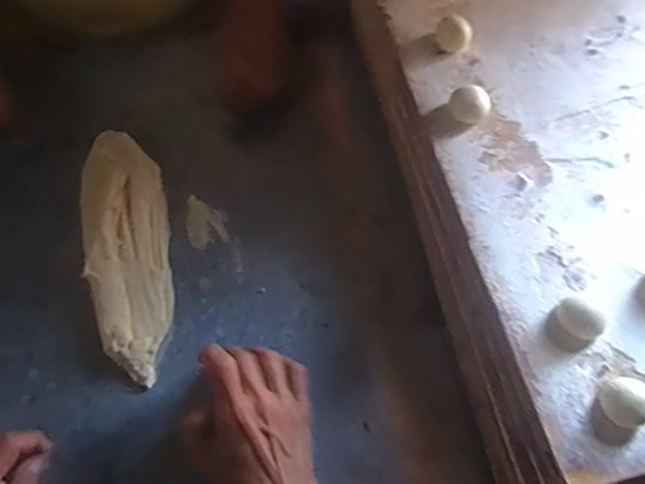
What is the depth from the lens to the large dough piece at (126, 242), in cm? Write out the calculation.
Edge pixels: (121, 131), (134, 383)
Physical span parallel to the image plane ≈ 23.6 cm
Apparent span = √((134 - 121)² + (383 - 131)²) = 252 px
Focal length ≈ 550 px
Depth = focal length × physical span / apparent span = 550 × 23.6 / 252 = 51.5 cm
